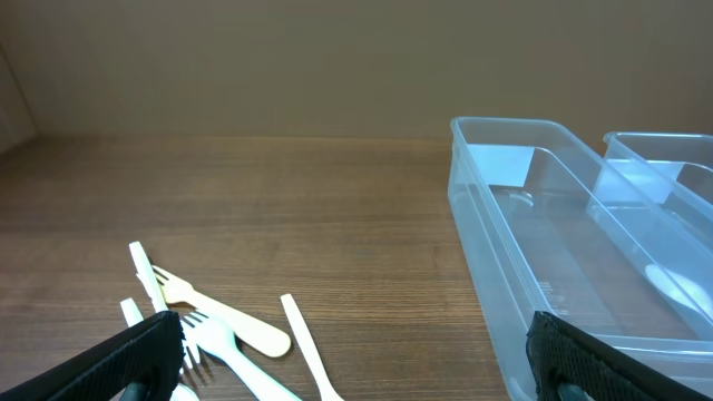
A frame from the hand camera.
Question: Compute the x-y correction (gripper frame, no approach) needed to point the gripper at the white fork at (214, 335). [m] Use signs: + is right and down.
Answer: [-0.105, 0.135]

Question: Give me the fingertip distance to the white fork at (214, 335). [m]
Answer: 0.211

